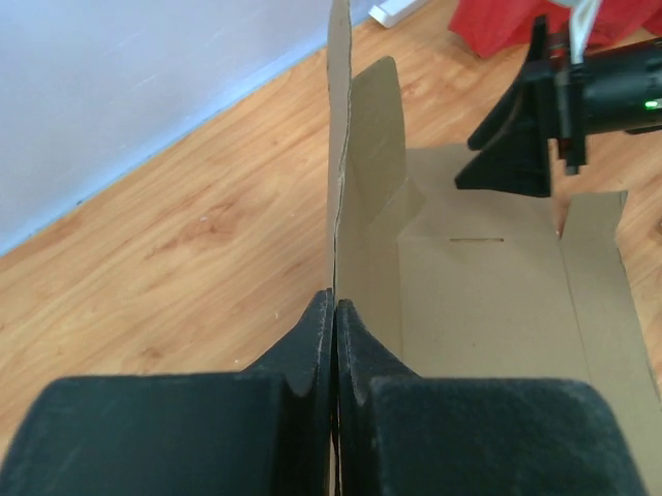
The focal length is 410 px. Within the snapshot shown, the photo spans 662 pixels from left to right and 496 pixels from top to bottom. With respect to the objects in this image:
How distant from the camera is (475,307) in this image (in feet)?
1.408

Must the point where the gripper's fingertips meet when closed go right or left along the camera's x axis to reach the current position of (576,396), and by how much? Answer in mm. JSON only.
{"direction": "right", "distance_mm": 21}

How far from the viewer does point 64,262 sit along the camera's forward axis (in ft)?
1.651

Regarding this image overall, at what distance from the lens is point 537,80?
256 mm

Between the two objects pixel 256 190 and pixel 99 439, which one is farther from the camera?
pixel 256 190

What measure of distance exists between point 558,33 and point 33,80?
0.490 meters

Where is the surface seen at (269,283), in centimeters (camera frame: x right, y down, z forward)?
(-7.8, 3.7, 46.5)

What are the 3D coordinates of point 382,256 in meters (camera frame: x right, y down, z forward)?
(0.050, 0.006, 0.450)

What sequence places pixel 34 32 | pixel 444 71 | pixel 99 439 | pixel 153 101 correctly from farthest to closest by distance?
pixel 444 71 → pixel 153 101 → pixel 34 32 → pixel 99 439

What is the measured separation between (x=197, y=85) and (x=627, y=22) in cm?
55.6

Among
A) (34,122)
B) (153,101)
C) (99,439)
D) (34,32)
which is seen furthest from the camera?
(153,101)

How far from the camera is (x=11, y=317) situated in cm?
48.1

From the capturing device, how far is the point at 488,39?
512mm

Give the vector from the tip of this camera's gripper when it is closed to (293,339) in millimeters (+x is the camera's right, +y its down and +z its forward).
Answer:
(-10, 3, -51)

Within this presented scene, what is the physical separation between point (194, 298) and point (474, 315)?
1.027 ft

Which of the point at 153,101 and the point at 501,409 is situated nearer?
the point at 501,409

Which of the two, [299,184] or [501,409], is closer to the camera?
[501,409]

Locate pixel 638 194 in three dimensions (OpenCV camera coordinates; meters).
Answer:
(0.347, -0.066, 0.460)

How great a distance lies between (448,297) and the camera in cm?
43.6

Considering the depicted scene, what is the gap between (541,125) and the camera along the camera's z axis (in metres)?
0.278

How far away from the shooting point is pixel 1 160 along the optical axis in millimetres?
451

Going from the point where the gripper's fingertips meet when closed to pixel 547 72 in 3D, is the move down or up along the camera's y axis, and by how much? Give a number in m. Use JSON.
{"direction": "up", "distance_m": 0.132}

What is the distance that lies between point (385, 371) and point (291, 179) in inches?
18.06

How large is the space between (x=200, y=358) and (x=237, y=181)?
0.740ft

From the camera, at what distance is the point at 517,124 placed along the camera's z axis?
0.288 meters

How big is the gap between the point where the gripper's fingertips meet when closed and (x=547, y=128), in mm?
221

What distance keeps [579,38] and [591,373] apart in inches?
12.00
